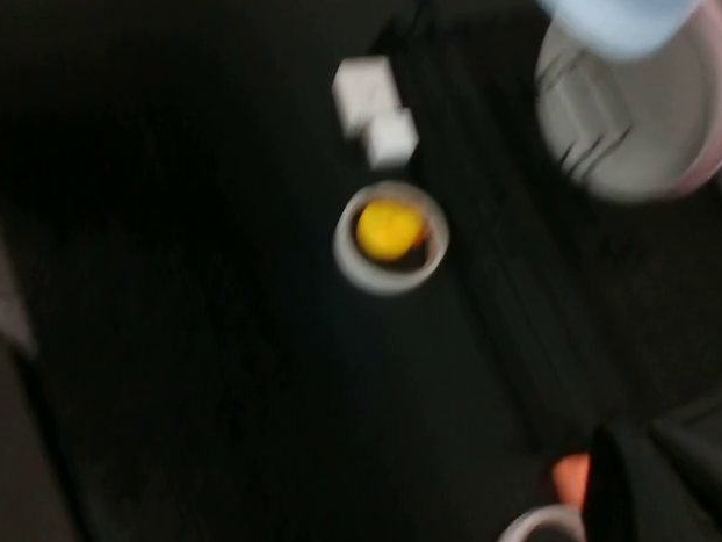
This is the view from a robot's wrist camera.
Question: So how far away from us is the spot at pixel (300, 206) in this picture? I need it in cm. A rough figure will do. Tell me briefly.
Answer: From the lens, the spot at pixel (300, 206) is about 60 cm away.

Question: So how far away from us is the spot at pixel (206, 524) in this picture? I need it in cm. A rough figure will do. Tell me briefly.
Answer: From the lens, the spot at pixel (206, 524) is about 51 cm away.

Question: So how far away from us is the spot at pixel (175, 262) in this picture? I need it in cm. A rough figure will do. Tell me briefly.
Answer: From the lens, the spot at pixel (175, 262) is about 56 cm away.

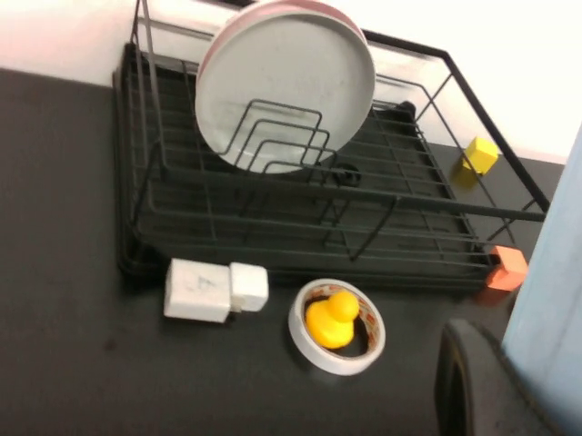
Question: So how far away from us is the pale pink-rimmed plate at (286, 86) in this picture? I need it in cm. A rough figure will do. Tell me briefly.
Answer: From the lens, the pale pink-rimmed plate at (286, 86) is about 60 cm away.

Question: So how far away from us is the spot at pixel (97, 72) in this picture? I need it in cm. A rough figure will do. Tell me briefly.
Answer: From the lens, the spot at pixel (97, 72) is about 71 cm away.

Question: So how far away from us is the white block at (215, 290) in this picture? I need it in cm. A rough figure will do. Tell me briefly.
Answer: From the lens, the white block at (215, 290) is about 49 cm away.

